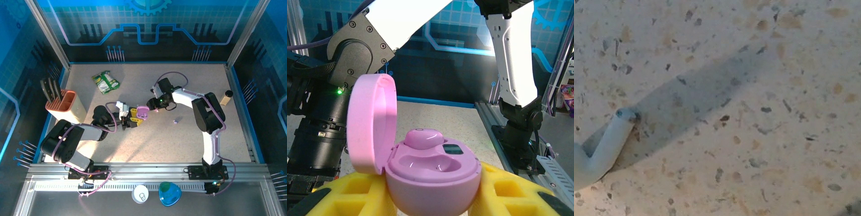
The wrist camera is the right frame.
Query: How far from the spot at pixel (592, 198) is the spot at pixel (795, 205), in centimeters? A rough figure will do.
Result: 6
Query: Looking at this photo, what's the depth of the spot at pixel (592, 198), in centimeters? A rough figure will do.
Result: 11
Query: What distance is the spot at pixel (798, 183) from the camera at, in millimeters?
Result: 96
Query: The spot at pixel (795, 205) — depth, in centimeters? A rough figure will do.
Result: 10
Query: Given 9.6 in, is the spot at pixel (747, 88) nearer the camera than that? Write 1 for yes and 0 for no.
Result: 1
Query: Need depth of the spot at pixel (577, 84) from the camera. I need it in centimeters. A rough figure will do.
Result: 11
